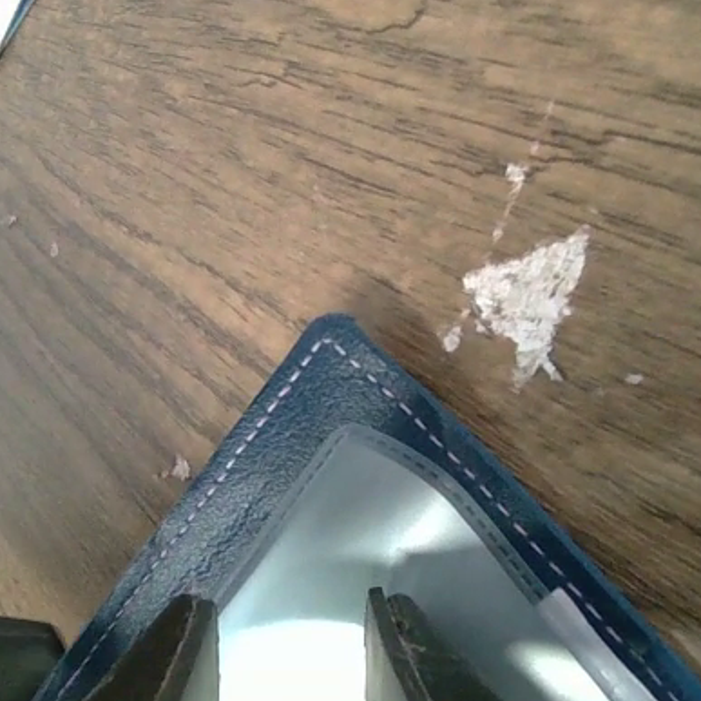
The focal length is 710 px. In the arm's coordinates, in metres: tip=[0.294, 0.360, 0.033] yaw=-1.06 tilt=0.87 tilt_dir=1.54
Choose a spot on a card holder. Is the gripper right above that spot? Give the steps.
Card holder: at (348, 484)
Spot straight below the gripper: (335, 618)
Offset right in the picture ≈ 0.003 m
Offset up in the picture ≈ 0.020 m
Picture right, in the arm's axes = (cos(yaw), sin(yaw)) = (cos(-1.06), sin(-1.06)) = (0.489, -0.872)
Picture up, in the arm's axes = (-sin(yaw), cos(yaw)) = (0.872, 0.489)
Move = offset right * picture right + offset up * picture up = 0.003 * (0.489, -0.872) + 0.020 * (0.872, 0.489) = (0.019, 0.007) m
Target = tip + move = (0.294, 0.360) + (0.019, 0.007) = (0.313, 0.367) m
Distance to move = sqrt(0.019^2 + 0.007^2) = 0.02025 m
Lined up (within 0.02 m)? 0.02025 >= 0.02, so no
